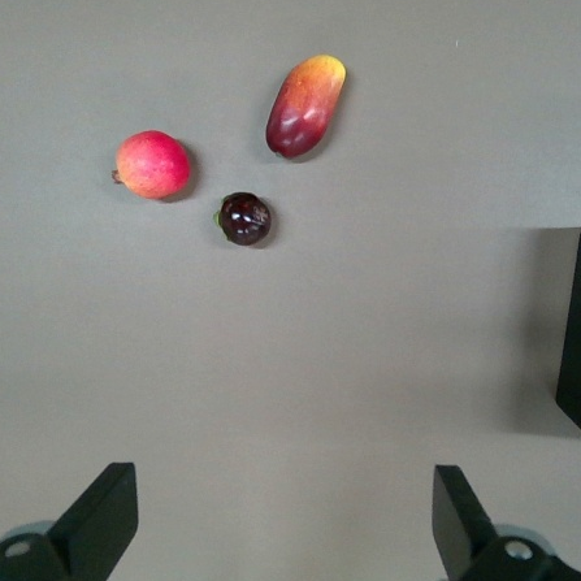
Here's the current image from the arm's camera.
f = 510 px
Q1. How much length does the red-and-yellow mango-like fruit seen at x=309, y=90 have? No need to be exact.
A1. 5 inches.

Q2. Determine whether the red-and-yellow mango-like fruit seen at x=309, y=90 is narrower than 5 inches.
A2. Yep.

